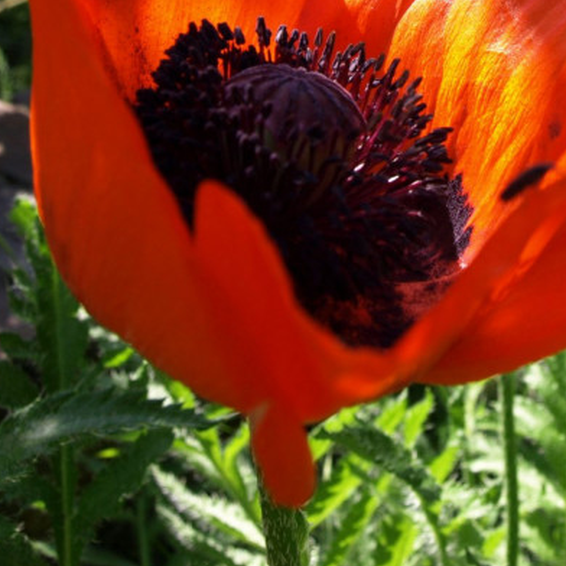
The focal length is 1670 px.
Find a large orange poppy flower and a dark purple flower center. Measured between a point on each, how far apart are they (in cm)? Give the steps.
Large orange poppy flower: at (325, 132), depth ~ 27.7 cm
Dark purple flower center: at (316, 168), depth ~ 28.1 cm
Offset across the image ~ 0.6 cm
Depth offset = 28.1 - 27.7 = 0.4 cm
Distance = sqrt(offset across the image**2 + depth offset**2) = sqrt(0.6**2 + 0.4**2) = 0.7 cm
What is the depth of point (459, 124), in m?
0.303
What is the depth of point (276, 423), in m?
0.232
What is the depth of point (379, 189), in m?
0.290
